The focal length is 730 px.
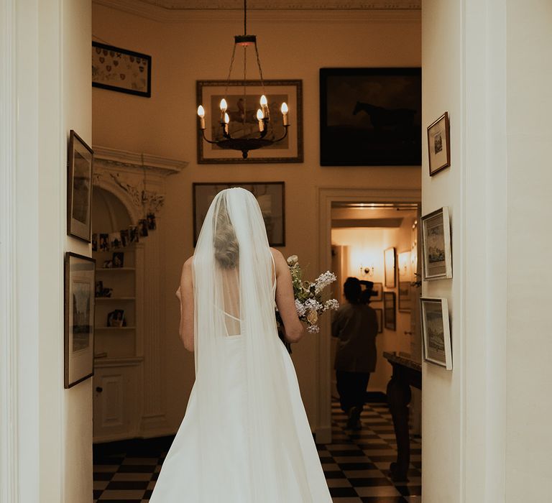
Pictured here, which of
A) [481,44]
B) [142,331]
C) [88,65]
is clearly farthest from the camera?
[142,331]

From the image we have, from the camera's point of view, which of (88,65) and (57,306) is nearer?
(57,306)

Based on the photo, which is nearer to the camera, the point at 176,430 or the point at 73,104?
the point at 73,104

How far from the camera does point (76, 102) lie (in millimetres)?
4102

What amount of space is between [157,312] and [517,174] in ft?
18.8

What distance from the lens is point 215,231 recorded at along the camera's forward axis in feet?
13.5

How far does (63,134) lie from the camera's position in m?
3.77

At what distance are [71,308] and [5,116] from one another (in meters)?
1.03

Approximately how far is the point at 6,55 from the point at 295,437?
2.49m

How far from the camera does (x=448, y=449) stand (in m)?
3.93

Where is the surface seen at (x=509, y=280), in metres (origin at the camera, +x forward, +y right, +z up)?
(3.60, 1.15, -0.14)

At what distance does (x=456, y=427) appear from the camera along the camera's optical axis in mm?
3785

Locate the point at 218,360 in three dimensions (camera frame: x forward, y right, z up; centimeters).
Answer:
(398, -31, -59)

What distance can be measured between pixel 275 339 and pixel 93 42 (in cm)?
544

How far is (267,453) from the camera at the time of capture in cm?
388

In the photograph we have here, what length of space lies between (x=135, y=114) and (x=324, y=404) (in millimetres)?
4161

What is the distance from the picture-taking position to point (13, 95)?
11.8ft

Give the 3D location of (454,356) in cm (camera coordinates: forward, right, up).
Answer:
(382, 93, -55)

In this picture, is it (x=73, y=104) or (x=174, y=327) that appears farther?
(x=174, y=327)

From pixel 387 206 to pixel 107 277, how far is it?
11.7 ft

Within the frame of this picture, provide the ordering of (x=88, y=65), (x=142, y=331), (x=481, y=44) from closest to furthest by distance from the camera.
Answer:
1. (x=481, y=44)
2. (x=88, y=65)
3. (x=142, y=331)

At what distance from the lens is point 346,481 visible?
23.0 feet

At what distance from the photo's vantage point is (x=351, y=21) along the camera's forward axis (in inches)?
355
